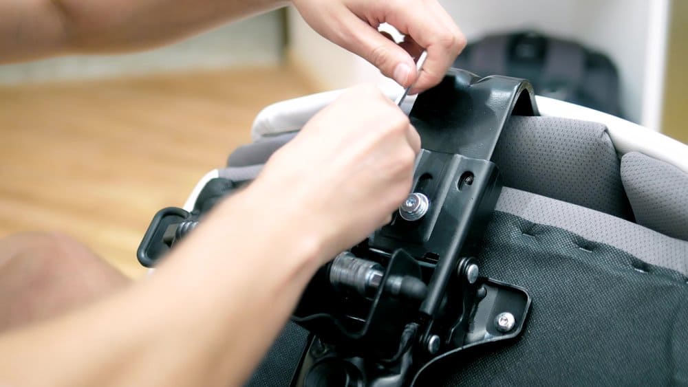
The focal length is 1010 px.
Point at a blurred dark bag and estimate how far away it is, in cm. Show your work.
Position in the image: (547, 67)
Endpoints: (468, 45), (618, 88)
Apparent size = √((618 − 468)² + (88 − 45)²) = 156 px
Real size ≈ 24.5 cm
Depth = focal length × real size ÷ apparent size = 1010 × 24.5 ÷ 156 = 158.6 cm
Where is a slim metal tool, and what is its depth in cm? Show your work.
Position in the image: (418, 71)
Endpoints: (398, 106), (426, 51)
Apparent size = √((426 − 398)² + (106 − 51)²) = 62 px
Real size ≈ 5.1 cm
Depth = focal length × real size ÷ apparent size = 1010 × 5.1 ÷ 62 = 83.1 cm
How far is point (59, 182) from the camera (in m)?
1.921
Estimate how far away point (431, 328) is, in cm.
77.9
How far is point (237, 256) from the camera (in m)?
0.646
